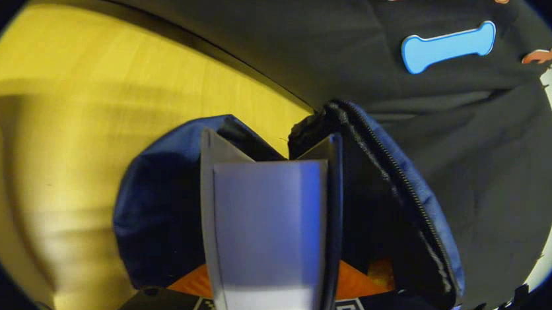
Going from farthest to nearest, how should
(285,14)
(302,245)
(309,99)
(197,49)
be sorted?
(309,99) → (197,49) → (285,14) → (302,245)

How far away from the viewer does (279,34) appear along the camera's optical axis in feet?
0.961

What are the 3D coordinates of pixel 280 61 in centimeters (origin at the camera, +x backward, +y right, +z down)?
(-37.4, 0.9, -20.8)

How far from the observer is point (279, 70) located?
0.412 meters

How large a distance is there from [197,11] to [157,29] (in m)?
0.101

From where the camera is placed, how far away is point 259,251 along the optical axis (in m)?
0.064

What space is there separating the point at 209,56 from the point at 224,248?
0.403 metres

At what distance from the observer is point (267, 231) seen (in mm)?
65

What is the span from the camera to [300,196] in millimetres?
65

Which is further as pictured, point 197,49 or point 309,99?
point 309,99

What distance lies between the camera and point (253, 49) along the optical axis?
334 millimetres

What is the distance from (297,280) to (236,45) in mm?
382

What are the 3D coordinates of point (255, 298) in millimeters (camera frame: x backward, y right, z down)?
(-63, -8, 62)

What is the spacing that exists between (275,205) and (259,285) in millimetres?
36

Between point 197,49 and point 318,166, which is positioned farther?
point 197,49

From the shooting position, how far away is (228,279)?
0.063 m

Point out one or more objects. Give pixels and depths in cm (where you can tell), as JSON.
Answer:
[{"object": "blue schoolbag", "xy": [152, 213]}, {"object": "yellow table", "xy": [79, 100]}, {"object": "book", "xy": [267, 225], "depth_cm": 6.5}]

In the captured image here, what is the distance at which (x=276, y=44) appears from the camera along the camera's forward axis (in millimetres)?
320
